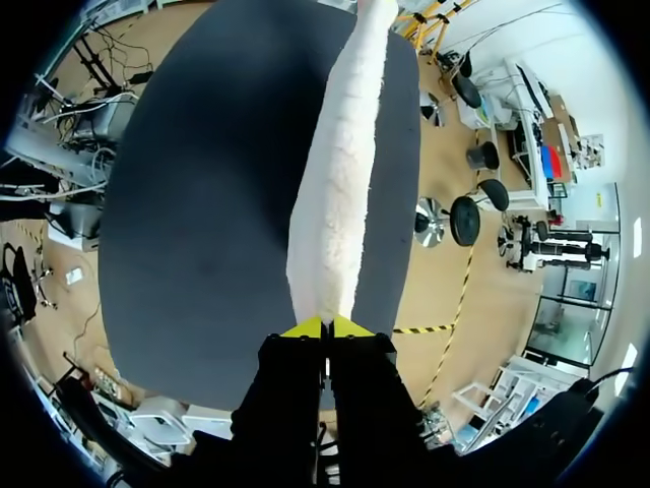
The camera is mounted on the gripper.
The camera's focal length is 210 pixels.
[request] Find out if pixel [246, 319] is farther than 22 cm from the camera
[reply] Yep
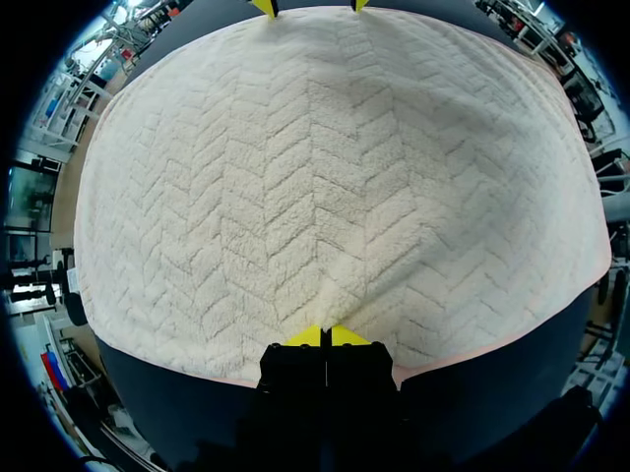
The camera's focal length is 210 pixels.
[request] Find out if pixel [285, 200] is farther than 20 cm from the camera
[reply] Nope
